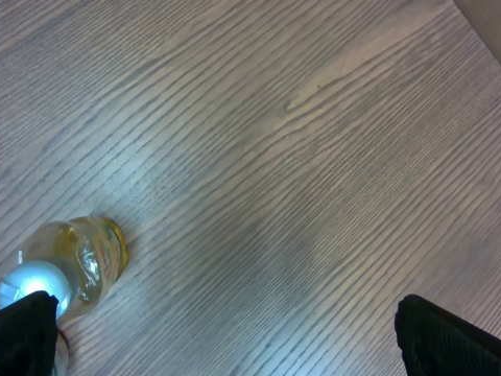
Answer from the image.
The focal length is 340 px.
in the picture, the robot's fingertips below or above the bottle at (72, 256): below
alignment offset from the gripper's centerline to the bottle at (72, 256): 9.1 cm to the left, 4.2 cm down
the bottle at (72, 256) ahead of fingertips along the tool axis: 8.2 cm
